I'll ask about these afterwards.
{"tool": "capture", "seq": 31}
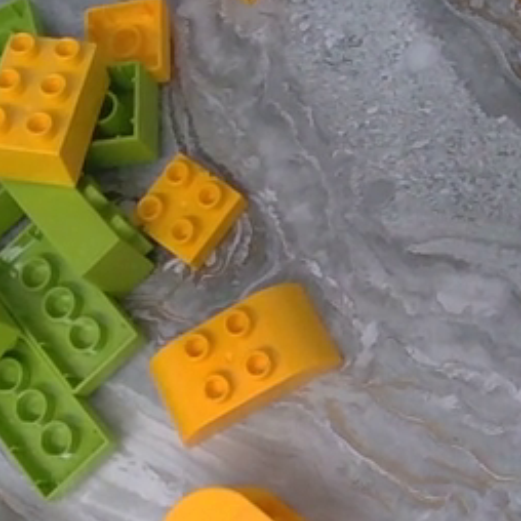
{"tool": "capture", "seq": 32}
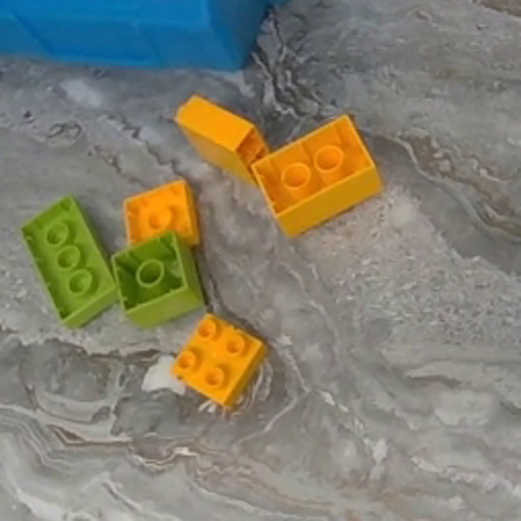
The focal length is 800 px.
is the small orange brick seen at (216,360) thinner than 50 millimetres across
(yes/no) yes
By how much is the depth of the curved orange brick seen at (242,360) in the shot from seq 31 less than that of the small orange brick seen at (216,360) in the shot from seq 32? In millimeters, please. 79 millimetres
